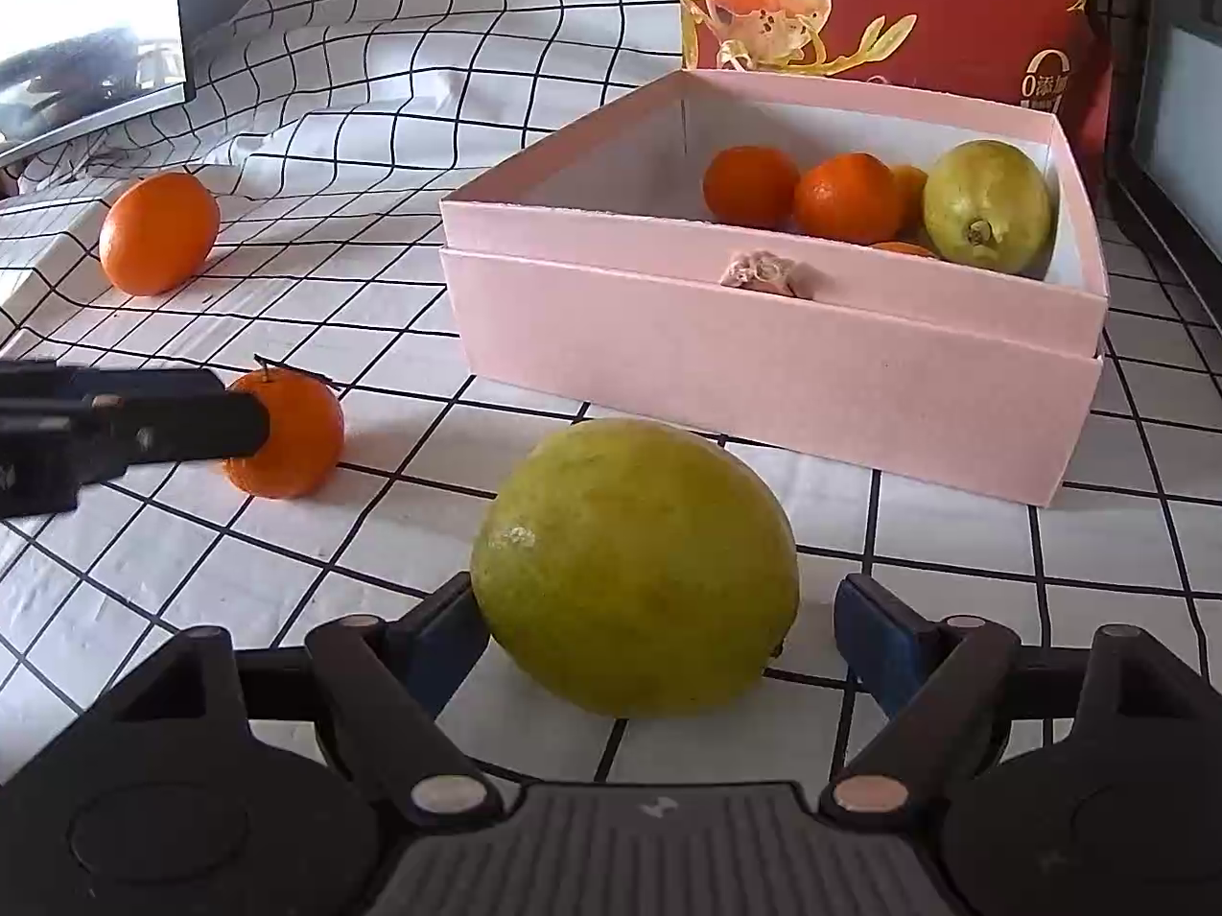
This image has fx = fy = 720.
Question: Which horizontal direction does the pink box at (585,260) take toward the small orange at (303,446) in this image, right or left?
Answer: left

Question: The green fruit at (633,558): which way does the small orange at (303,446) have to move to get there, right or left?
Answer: right

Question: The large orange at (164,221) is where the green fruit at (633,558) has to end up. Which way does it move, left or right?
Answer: left

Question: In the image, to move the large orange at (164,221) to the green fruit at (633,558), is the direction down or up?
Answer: down

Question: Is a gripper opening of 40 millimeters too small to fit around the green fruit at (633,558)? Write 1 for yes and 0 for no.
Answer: 1

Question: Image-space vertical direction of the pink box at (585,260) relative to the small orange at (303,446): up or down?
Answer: up

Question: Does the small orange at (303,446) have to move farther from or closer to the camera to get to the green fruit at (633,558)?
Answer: closer

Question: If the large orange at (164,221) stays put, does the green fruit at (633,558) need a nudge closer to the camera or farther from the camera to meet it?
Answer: farther

